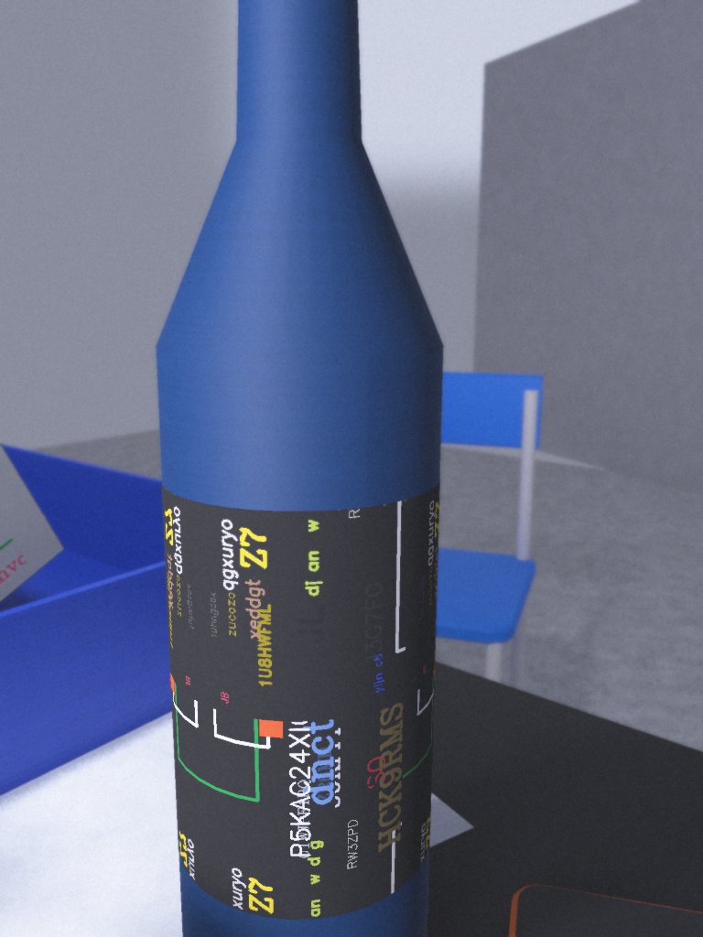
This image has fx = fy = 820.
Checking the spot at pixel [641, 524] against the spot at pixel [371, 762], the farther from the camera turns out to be the spot at pixel [641, 524].
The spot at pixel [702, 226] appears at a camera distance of 4.06 m.
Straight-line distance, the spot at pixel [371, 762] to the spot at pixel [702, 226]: 4.41 m.
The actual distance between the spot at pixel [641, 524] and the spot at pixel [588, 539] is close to 0.38 m.
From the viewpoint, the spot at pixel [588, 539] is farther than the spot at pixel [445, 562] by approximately 1.72 m.
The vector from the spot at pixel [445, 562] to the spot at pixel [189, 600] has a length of 1.55 m.
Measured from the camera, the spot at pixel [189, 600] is 0.21 m away.
